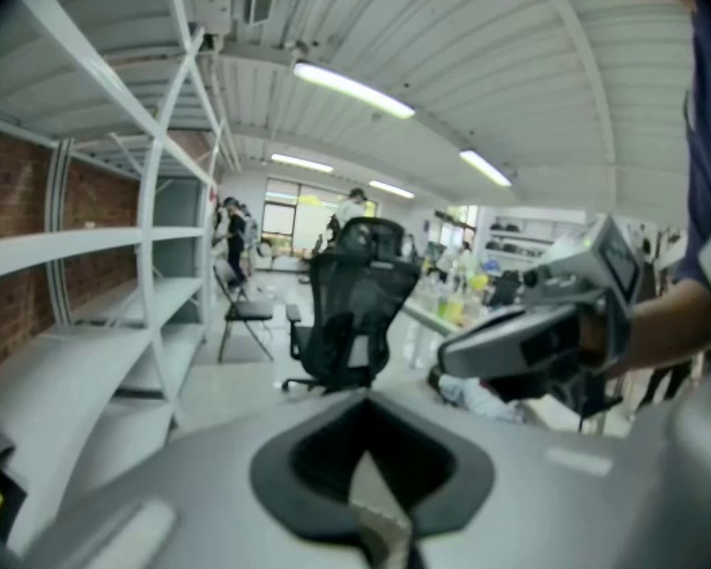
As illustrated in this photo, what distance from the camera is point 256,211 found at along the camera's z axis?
14.855 ft

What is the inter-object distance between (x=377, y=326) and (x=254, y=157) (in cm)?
515.4

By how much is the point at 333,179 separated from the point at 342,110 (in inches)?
89.72

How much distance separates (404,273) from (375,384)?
105.0cm

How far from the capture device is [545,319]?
0.105 m

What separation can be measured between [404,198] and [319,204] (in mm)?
2029

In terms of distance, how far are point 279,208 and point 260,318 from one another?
12.909 feet

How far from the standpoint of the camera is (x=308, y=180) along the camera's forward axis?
4.509m

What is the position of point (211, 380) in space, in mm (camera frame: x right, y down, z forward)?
(-1030, 673, 1199)

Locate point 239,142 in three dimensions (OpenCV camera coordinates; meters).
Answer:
(-2.394, -2.938, 3.437)

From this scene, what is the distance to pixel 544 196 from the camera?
9.894 feet

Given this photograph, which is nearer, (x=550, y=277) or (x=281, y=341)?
(x=550, y=277)

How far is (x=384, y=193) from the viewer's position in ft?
14.405

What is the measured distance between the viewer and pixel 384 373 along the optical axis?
1658 millimetres

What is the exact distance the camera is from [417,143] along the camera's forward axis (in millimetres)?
2894

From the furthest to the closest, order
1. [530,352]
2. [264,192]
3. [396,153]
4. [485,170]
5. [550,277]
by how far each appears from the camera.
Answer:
1. [264,192]
2. [396,153]
3. [485,170]
4. [550,277]
5. [530,352]

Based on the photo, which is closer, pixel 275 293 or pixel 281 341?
pixel 281 341

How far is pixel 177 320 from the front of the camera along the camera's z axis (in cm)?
150.2

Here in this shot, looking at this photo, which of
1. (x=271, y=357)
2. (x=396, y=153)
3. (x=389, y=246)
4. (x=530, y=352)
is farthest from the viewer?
(x=396, y=153)

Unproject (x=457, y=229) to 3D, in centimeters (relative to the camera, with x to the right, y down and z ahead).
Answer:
(231.9, -128.5, 427.1)

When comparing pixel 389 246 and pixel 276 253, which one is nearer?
pixel 389 246

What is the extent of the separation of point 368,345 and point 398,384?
0.844m

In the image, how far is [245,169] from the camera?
4255mm
